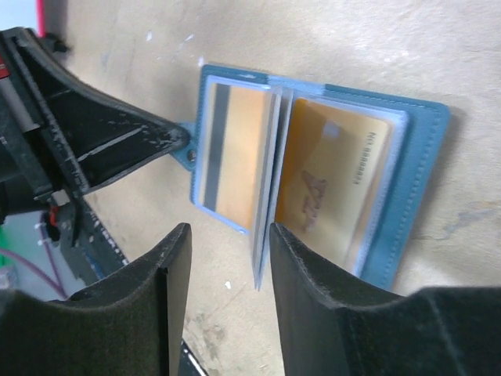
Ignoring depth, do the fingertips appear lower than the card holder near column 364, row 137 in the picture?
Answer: yes
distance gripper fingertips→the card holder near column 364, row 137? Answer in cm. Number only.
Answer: 7.5
